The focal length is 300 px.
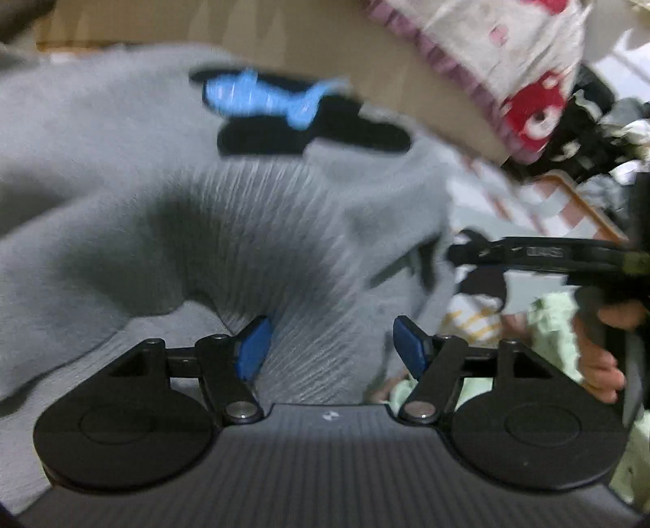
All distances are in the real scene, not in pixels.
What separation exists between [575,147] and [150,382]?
108.0 centimetres

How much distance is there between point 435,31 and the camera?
45.0 centimetres

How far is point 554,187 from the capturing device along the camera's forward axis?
0.770m

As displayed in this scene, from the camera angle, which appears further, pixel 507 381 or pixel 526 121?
pixel 526 121

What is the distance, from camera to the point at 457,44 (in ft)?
1.533

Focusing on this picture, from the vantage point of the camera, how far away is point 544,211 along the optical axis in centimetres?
80.5

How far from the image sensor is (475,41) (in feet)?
1.506

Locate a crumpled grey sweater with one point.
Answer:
(122,163)

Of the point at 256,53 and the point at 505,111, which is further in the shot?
the point at 505,111

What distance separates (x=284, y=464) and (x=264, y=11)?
57.9 cm

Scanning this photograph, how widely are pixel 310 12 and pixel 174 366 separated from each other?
0.562 meters

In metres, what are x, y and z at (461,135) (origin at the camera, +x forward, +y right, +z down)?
(0.683, 0.345, -0.308)

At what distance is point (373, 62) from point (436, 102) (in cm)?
18.7

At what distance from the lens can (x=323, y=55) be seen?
0.481 metres

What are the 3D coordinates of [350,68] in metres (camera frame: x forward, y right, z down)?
(0.511, 0.046, -0.365)

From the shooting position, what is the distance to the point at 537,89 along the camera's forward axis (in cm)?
56.4

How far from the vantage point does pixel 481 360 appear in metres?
0.085

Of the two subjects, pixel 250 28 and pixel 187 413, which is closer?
pixel 187 413
